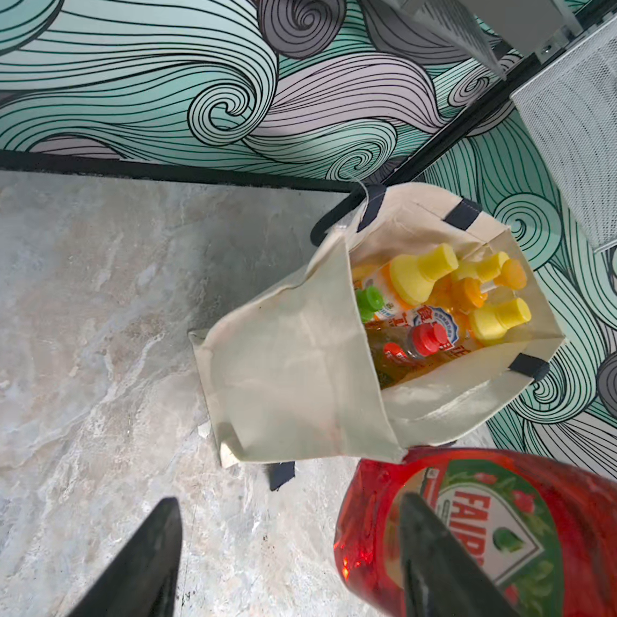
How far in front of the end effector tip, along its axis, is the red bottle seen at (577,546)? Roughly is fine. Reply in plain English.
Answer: Ignoring sideways offset, the red bottle seen at (577,546) is ahead of the fingertips along the gripper's pointing direction by 0.03 meters.
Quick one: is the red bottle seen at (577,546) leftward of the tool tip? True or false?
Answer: false
